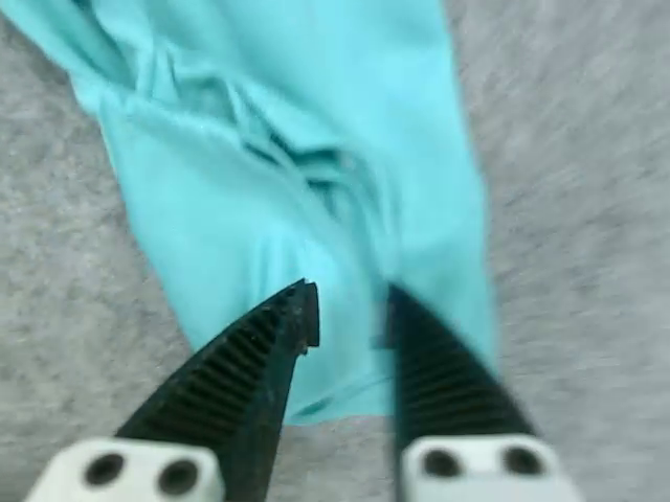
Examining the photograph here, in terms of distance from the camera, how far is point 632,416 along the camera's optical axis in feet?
0.818

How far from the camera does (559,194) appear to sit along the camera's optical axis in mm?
187

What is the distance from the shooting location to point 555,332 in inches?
8.53

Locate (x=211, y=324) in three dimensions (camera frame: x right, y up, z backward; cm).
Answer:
(-4.2, -2.9, -17.1)

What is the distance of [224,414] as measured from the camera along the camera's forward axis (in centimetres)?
8.8

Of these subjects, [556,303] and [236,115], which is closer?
[236,115]

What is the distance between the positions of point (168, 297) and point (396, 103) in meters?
0.105

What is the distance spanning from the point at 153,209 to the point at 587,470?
267 mm

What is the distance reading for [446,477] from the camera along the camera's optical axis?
0.240ft

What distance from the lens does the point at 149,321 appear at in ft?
0.617

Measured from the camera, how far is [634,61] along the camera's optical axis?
0.551 ft

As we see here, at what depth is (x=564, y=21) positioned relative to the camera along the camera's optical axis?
159 mm

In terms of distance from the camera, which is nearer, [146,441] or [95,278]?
[146,441]

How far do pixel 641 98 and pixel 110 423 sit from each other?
0.820ft

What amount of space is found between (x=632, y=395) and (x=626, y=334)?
0.043 m

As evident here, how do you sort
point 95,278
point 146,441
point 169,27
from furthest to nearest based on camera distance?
1. point 95,278
2. point 169,27
3. point 146,441

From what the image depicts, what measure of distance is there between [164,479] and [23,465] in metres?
0.191

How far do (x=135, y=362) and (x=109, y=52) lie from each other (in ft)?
0.391

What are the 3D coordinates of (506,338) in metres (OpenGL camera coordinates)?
(0.079, -0.043, -0.214)

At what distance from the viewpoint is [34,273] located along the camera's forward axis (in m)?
0.173

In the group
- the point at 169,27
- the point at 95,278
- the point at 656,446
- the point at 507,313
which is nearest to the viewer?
the point at 169,27

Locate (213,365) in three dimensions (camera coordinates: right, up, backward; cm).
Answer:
(-2.4, -2.6, -10.0)

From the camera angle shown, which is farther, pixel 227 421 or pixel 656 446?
pixel 656 446
